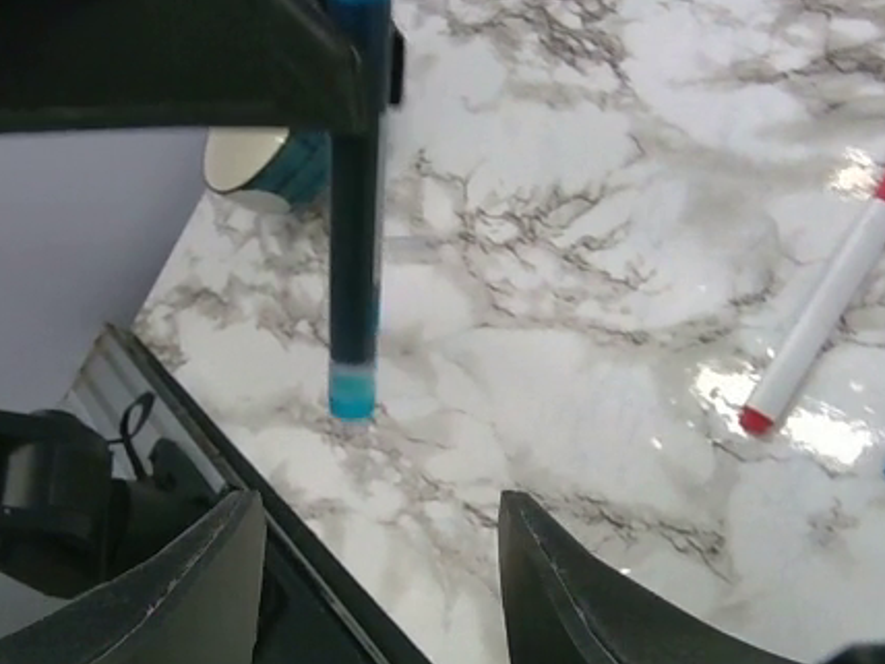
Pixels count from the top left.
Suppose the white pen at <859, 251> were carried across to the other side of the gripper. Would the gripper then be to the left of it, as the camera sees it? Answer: No
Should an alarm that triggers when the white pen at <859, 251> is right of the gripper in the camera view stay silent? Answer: No
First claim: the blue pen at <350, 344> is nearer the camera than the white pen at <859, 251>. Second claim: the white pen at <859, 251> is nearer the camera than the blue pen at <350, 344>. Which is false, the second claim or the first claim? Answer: The second claim
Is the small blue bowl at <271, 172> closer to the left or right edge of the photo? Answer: Left
